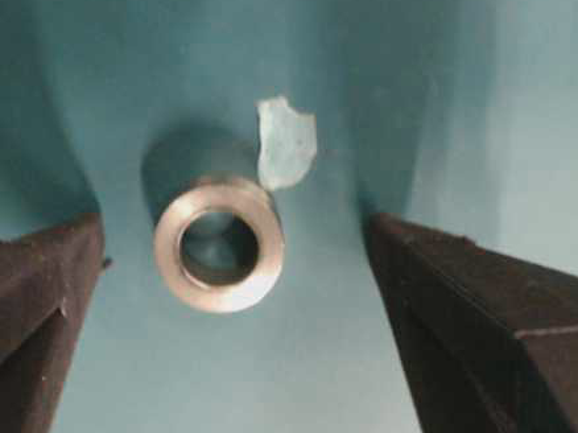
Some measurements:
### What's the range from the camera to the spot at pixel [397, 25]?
0.161 metres

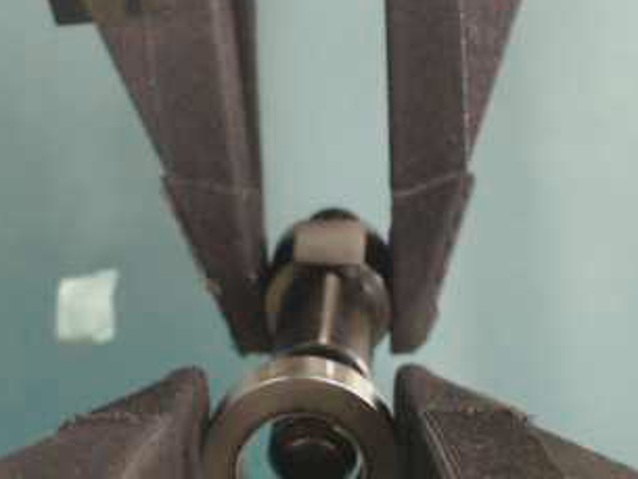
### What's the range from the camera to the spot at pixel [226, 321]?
0.165 metres

